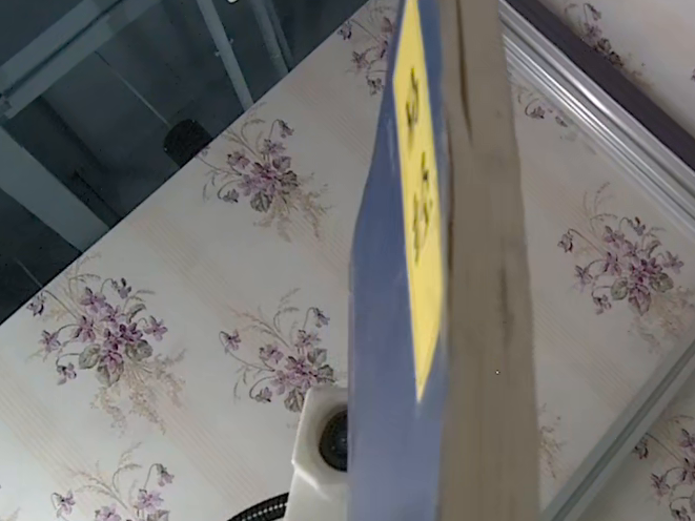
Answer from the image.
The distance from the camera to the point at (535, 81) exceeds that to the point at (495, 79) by 29.4 inches.
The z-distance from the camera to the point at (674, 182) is 30.3 inches.
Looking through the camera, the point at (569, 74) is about 32.1 inches away.
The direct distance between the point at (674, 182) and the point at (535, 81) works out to 7.9 inches.
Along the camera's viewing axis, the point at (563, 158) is 32.3 inches out.
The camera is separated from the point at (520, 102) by 33.2 inches.
